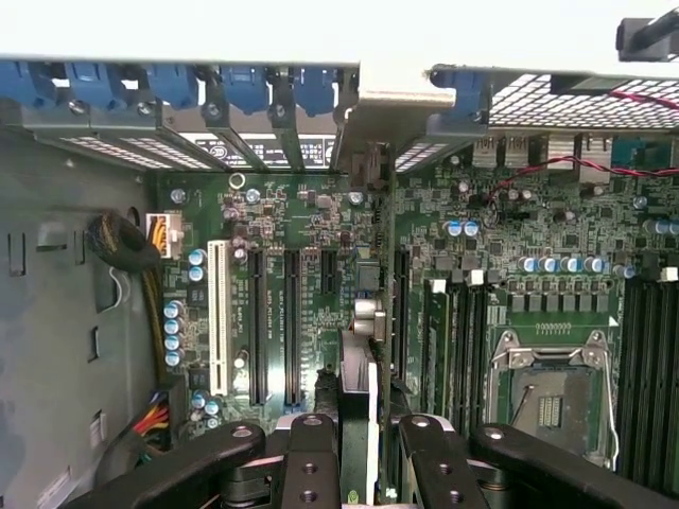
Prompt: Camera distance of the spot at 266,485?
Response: It's roughly 9.4 cm from the lens.

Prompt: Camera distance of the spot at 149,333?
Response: It's roughly 23.6 cm from the lens.

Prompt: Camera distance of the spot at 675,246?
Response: It's roughly 25.1 cm from the lens.

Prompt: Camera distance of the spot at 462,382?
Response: It's roughly 24.9 cm from the lens.

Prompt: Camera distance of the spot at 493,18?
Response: It's roughly 8.8 cm from the lens.

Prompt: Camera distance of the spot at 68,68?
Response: It's roughly 11.0 cm from the lens.

